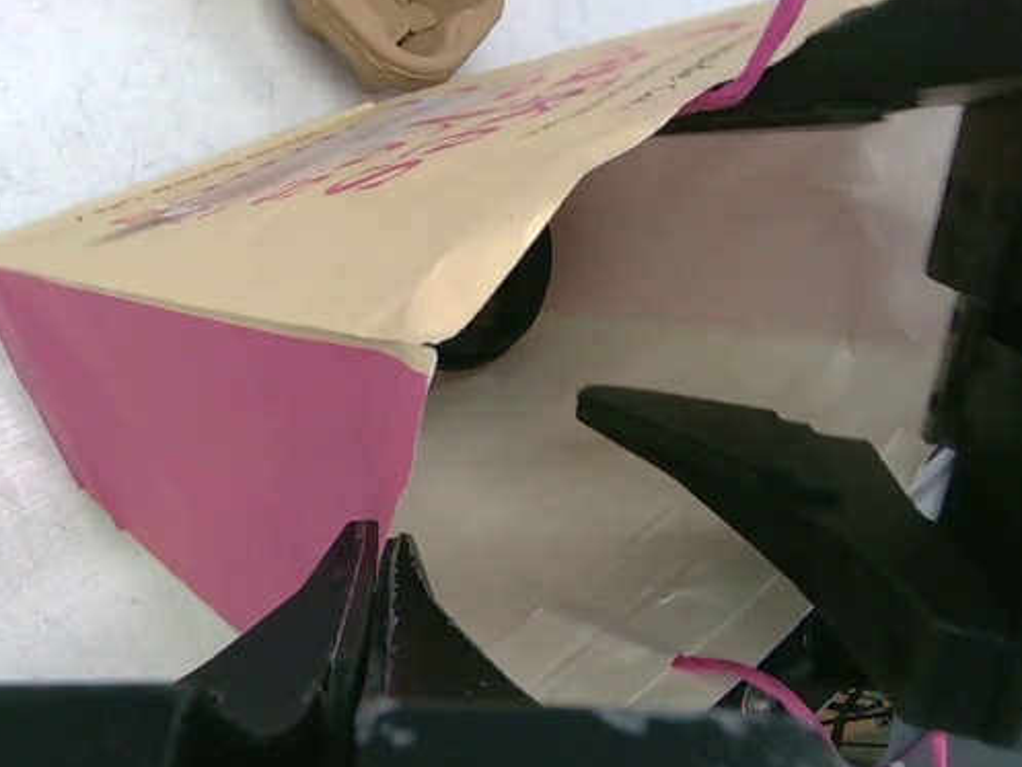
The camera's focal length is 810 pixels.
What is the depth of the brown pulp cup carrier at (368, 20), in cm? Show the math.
Actual span ≈ 10.3 cm
Edges: (299, 20), (496, 20)
Apparent span = 496 - 299 = 197 px
Distance from the camera = focal length * actual span / apparent span = 810 * 10.3 / 197 = 42.4 cm
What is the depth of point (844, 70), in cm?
14.7
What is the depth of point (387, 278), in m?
0.12
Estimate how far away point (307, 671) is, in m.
0.08
